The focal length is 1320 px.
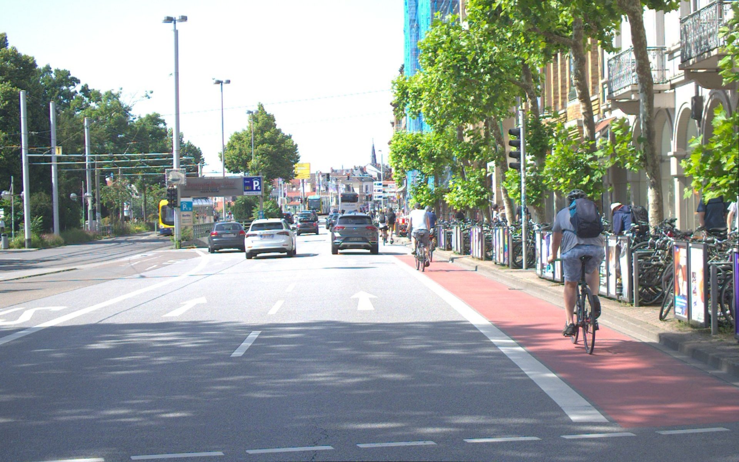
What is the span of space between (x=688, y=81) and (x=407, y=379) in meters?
23.6

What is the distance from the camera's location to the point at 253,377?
11874 mm

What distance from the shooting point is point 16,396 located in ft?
36.3

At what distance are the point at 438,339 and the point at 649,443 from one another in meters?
6.55

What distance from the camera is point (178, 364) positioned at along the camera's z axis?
13008 mm

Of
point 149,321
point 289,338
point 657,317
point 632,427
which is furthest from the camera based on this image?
point 149,321

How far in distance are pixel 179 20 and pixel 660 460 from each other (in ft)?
222

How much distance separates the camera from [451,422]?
9.34 meters

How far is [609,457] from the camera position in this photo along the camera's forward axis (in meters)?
8.05

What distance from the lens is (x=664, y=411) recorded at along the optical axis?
981cm

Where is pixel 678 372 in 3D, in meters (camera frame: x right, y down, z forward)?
(2.86, 1.33, 12.08)

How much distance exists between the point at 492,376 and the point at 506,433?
3210 mm

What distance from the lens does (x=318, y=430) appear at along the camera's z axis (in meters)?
8.96

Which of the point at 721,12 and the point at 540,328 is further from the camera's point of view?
the point at 721,12

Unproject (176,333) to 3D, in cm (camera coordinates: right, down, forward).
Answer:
(-240, 134, 1664)

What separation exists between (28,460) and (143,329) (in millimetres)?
9554

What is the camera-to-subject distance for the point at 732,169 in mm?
16805

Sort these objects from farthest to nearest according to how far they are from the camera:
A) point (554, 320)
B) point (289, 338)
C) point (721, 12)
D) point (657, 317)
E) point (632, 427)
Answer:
point (721, 12)
point (554, 320)
point (657, 317)
point (289, 338)
point (632, 427)

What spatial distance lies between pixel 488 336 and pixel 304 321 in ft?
11.4

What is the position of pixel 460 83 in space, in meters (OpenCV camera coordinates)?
(2.50, -3.76, 35.08)

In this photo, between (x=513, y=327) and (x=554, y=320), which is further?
(x=554, y=320)

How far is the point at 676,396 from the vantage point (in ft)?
34.9

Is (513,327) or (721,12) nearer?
(513,327)
